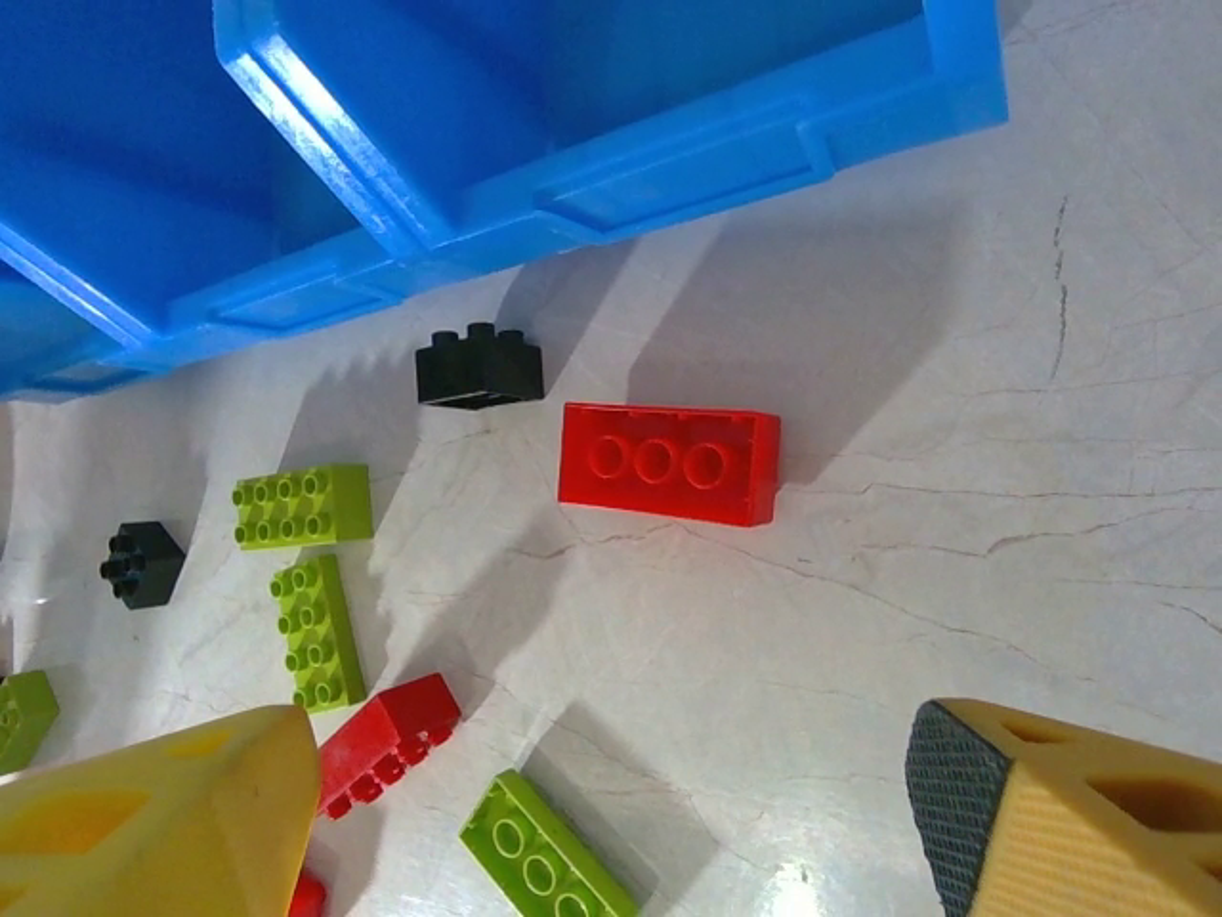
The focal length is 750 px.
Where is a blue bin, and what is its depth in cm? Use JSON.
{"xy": [527, 128], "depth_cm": 25.1}
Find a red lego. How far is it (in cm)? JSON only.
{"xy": [684, 463], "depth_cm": 21.5}
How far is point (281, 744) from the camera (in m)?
0.08
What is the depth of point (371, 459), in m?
0.31
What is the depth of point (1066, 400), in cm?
18.6
